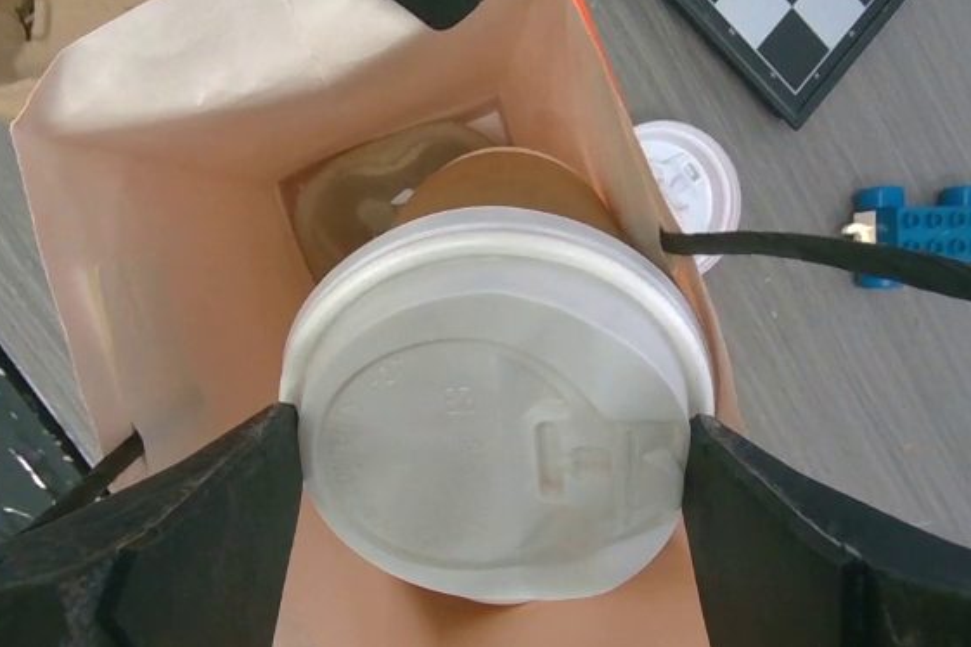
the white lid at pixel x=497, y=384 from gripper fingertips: 1.9 centimeters.
